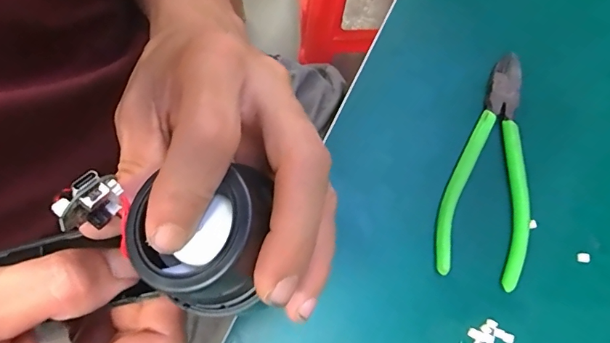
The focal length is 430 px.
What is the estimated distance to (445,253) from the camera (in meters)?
0.268

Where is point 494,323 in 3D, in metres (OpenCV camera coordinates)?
(0.116, 0.093, 0.264)

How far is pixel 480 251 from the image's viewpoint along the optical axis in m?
0.275

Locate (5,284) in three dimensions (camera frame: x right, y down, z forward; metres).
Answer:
(-0.102, 0.038, 0.147)

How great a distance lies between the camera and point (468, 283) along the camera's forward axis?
271 mm

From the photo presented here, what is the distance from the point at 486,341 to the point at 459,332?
0.054 ft

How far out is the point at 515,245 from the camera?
0.273 m

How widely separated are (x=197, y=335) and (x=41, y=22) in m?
0.301

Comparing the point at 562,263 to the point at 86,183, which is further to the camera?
the point at 562,263

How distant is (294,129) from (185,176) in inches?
1.65

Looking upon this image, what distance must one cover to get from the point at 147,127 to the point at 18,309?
0.266ft

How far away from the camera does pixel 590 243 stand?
27.8cm

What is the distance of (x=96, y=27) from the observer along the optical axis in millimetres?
287

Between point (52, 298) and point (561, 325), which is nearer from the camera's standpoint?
point (52, 298)

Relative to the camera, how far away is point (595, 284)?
27.3cm

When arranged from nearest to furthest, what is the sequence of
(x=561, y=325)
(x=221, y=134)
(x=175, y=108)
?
(x=221, y=134), (x=175, y=108), (x=561, y=325)

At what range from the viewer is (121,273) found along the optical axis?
6.73 inches

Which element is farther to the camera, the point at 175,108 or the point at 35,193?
the point at 35,193

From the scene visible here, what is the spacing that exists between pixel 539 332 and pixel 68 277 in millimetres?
260

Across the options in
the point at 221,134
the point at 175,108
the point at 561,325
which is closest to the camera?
the point at 221,134

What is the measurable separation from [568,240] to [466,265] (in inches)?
2.71

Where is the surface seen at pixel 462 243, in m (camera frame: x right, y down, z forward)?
(0.101, 0.046, 0.278)

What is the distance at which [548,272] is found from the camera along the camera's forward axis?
276 millimetres
